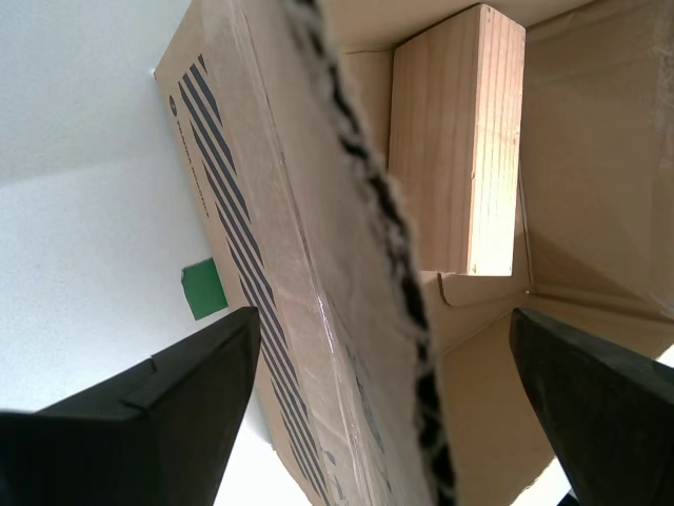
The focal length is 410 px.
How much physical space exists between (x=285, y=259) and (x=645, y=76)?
8.99 inches

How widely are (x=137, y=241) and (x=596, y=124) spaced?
0.864 ft

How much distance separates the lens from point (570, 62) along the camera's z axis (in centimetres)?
24.6

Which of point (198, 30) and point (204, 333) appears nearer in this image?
point (204, 333)

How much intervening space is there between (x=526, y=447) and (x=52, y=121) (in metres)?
0.24

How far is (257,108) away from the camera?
0.313 ft

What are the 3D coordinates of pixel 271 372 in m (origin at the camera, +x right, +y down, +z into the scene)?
(-0.029, 0.047, 0.169)

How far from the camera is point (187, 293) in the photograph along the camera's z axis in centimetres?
19.0

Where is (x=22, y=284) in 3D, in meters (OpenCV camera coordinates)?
(-0.122, 0.009, 0.157)

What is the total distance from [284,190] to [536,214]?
0.843 ft

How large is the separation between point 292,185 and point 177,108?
88mm

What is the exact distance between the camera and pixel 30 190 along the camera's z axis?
15.5 centimetres

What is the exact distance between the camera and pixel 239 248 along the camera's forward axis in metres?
0.15

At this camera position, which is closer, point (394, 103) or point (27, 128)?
point (27, 128)

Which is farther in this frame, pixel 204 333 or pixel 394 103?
pixel 394 103

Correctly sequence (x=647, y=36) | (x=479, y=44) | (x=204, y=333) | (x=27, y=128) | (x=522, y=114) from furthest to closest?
(x=522, y=114) → (x=647, y=36) → (x=479, y=44) → (x=27, y=128) → (x=204, y=333)

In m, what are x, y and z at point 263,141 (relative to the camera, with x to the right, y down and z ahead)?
(-0.019, -0.028, 0.099)

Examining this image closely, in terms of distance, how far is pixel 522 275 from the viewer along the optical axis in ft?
1.03

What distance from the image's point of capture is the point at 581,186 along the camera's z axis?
0.27 m

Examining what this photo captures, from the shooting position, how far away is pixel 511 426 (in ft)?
0.66

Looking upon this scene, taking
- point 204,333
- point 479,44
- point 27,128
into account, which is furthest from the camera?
point 479,44

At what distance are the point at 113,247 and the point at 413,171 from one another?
5.73 inches

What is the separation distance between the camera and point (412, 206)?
0.704 feet
